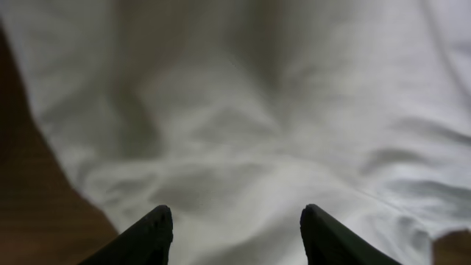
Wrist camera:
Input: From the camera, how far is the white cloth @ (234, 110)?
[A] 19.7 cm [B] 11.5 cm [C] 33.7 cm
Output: B
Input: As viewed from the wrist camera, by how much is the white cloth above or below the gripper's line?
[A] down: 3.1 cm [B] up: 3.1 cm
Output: B
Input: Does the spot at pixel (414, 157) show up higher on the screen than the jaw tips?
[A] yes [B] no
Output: A
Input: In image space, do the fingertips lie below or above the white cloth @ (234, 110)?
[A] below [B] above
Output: A
